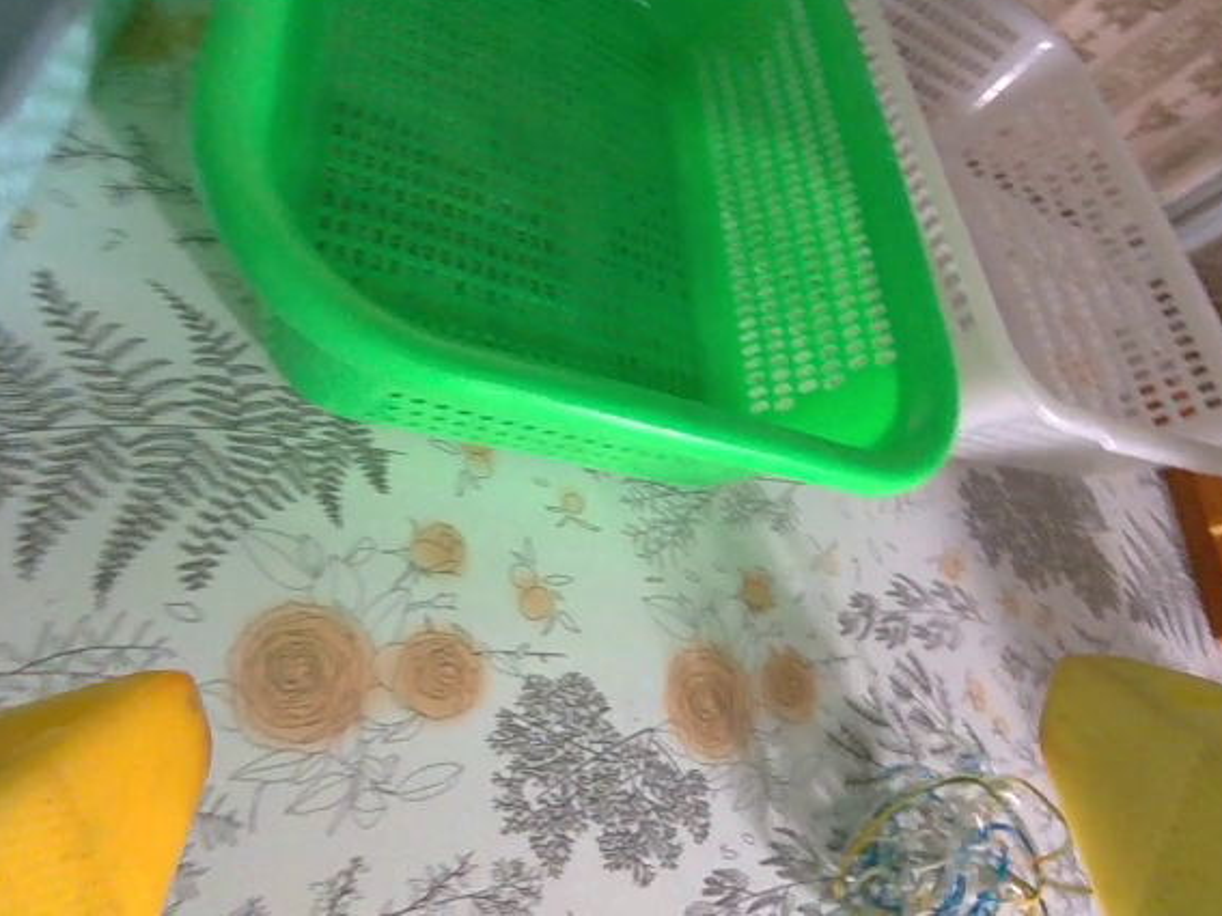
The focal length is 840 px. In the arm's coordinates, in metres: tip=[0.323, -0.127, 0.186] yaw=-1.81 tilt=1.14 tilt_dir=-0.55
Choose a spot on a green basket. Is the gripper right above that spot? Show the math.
Green basket: at (552, 182)
Spot straight below the gripper: (259, 849)
Error right in the image ≈ 0.068 m
Error up in the image ≈ 0.271 m
Image right, in the arm's axes = (cos(yaw), sin(yaw)) = (cos(-1.81), sin(-1.81)) = (-0.237, -0.972)
Image up, in the arm's axes = (-sin(yaw), cos(yaw)) = (0.972, -0.237)
Move = error right × image right + error up × image up = 0.068 × (-0.237, -0.972) + 0.271 × (0.972, -0.237) = (0.247, -0.130) m
Goal = tip + move = (0.323, -0.127) + (0.247, -0.130) = (0.570, -0.257) m
Length of the move = √(0.247² + (-0.130)²) = 0.279 m
Lined up (within 0.02 m)? 0.279 ≥ 0.02, so no
